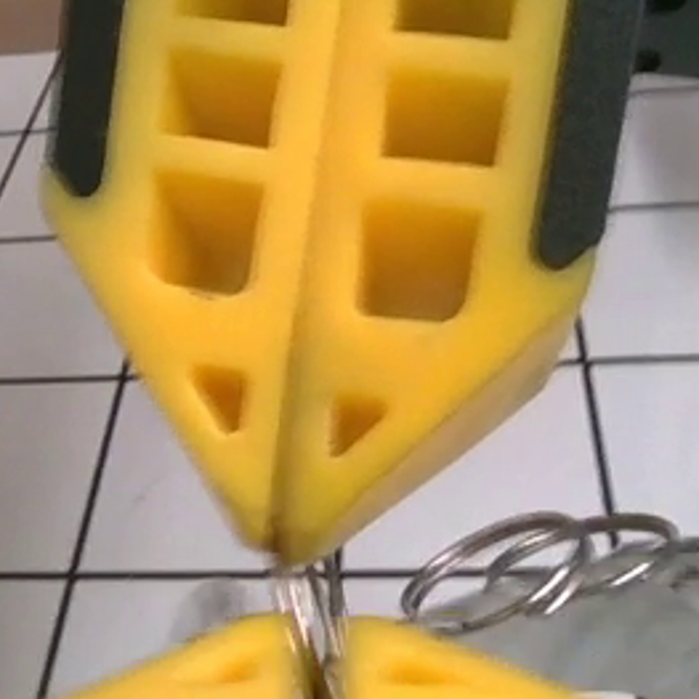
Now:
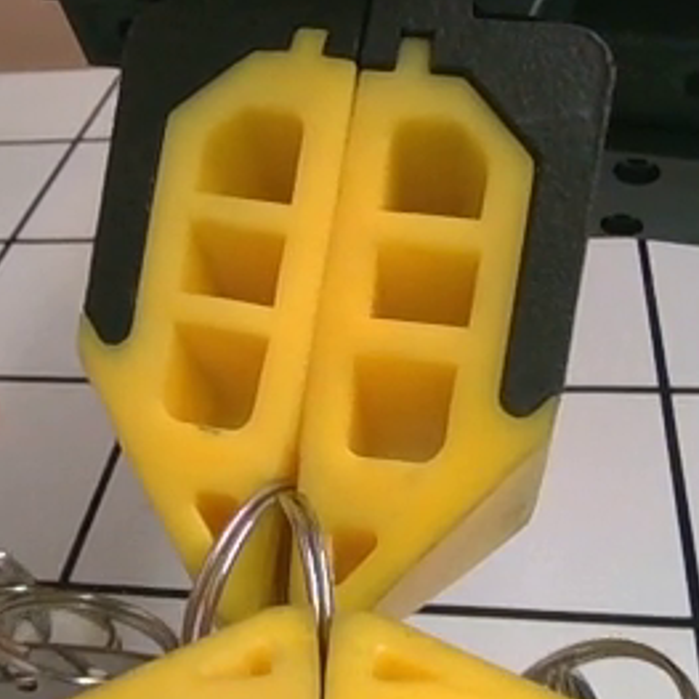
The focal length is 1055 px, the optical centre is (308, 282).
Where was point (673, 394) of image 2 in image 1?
[592, 365]
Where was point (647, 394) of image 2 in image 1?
[570, 366]
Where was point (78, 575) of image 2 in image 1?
[87, 562]
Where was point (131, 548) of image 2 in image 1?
[132, 534]
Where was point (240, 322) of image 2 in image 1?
moved
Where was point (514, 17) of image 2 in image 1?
moved
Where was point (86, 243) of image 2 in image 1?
[49, 240]
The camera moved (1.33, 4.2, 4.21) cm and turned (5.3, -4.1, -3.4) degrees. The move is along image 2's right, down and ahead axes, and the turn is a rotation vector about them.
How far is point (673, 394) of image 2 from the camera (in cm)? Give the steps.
In image 1: (592, 365)
Lens distortion: small
With the camera's turn undone = (592, 365) rotated by (-5.3, 4.1, 3.4) degrees = (670, 487)
Parallax in y = 487 - 394 = 93 px
Pixels from centre = 487 - 282 = 205 px
Depth = (focal length * move down - pixels from centre * move ahead) / parallax = (1055 * 4.2 - 205 * 4.21) / 93 = (4431 - 863.05) / 93 = 3567.95 / 93 = 38.4 cm
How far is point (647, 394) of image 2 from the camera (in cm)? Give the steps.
In image 1: (570, 366)
Lens distortion: small
With the camera's turn undone = (570, 366) rotated by (-5.3, 4.1, 3.4) degrees = (647, 486)
Parallax in y = 486 - 394 = 92 px
Pixels from centre = 486 - 282 = 204 px
Depth = (focal length * move down - pixels from centre * move ahead) / parallax = (1055 * 4.2 - 204 * 4.21) / 92 = (4431 - 858.84) / 92 = 3572.16 / 92 = 38.8 cm
